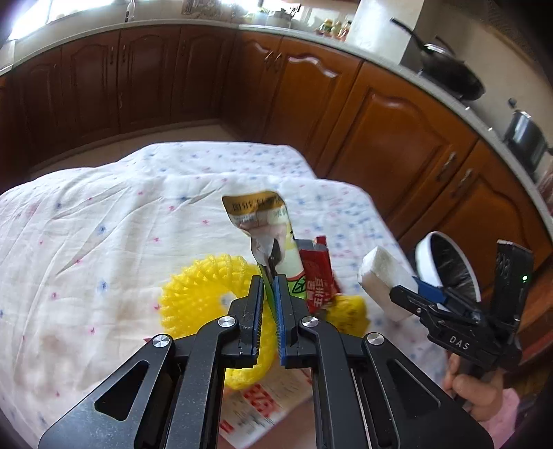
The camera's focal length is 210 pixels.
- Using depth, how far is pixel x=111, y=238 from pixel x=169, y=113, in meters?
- approx. 1.277 meters
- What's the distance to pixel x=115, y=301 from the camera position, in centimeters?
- approx. 15.3 centimeters
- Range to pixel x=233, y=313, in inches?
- approx. 3.5 inches
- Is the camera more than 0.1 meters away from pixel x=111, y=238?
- yes
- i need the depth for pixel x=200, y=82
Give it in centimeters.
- approx. 107.9 centimeters
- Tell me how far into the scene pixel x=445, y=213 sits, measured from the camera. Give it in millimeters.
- approx. 486 millimeters
